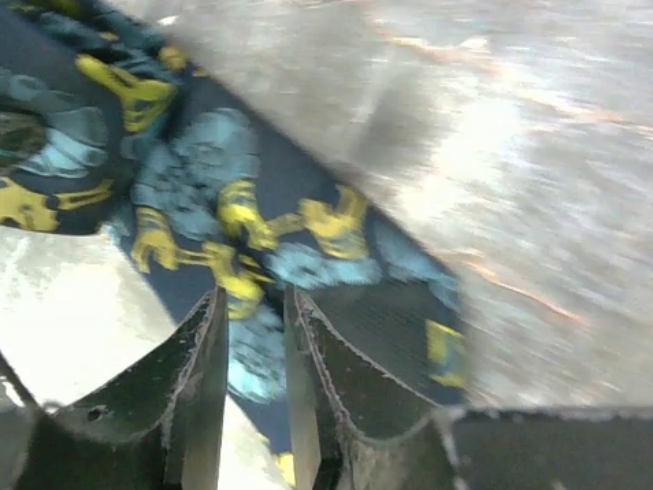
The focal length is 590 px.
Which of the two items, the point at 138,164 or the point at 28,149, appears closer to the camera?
the point at 28,149

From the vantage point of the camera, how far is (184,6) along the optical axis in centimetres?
19.8

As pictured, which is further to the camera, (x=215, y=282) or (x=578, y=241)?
(x=215, y=282)

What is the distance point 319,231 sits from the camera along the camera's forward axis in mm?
171

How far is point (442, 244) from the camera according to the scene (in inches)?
6.69

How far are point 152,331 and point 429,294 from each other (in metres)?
0.105

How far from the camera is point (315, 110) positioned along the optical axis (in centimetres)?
18.2

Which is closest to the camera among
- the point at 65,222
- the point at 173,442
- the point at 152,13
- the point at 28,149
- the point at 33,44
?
the point at 173,442

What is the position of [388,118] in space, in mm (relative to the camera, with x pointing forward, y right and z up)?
(173, 17, 37)

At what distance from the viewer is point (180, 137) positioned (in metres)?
0.193

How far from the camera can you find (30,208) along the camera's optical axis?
6.63 inches

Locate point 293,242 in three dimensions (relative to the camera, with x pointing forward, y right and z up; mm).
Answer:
(172, -10, 1)

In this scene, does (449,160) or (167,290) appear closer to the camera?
(449,160)

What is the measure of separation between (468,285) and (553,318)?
0.022 meters

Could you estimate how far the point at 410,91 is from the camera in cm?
17.0

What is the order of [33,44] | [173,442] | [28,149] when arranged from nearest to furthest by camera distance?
[173,442] → [33,44] → [28,149]

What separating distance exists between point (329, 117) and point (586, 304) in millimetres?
87

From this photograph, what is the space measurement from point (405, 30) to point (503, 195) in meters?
0.054

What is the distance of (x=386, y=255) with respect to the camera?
0.549ft

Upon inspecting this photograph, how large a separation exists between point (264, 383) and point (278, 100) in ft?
0.289

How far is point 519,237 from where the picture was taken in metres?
0.162

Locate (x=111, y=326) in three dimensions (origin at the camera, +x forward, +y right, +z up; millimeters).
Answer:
(220, -83, -31)

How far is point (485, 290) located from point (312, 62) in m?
0.084
